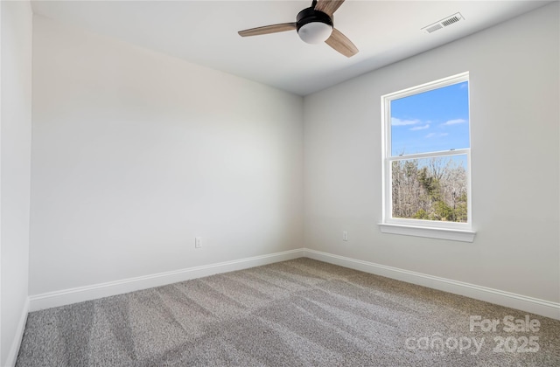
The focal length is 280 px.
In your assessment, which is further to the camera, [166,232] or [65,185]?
[166,232]

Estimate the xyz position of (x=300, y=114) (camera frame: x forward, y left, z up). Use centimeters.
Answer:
(434, -32, 109)

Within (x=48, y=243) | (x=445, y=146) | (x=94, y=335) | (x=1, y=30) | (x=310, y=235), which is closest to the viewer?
(x=1, y=30)

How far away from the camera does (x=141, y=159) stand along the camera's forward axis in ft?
9.24

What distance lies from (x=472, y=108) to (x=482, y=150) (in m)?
0.41

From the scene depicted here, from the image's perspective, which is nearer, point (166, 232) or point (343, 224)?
point (166, 232)

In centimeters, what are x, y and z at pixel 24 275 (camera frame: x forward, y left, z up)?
(206, 190, -69)

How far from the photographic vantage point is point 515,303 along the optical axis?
2.33 m

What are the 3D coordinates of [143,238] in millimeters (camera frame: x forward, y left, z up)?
(2822, 1389, -567)

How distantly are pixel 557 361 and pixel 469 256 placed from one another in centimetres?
105

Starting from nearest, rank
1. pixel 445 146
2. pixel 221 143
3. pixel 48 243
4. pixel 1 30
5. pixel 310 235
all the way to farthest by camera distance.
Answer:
pixel 1 30 < pixel 48 243 < pixel 445 146 < pixel 221 143 < pixel 310 235

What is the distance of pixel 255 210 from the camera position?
3.75 meters

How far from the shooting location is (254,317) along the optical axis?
2.17 m

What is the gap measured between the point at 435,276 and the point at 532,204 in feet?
3.54

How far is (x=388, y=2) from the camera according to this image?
2.15 meters

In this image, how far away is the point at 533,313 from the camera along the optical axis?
2.23 meters

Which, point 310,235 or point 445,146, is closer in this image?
point 445,146

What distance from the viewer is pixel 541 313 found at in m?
2.20

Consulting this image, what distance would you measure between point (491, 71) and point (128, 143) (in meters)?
3.48

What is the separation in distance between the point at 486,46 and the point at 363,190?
1840mm

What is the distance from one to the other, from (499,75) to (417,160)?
104 cm

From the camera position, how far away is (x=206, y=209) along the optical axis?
329 centimetres

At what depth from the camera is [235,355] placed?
167 centimetres
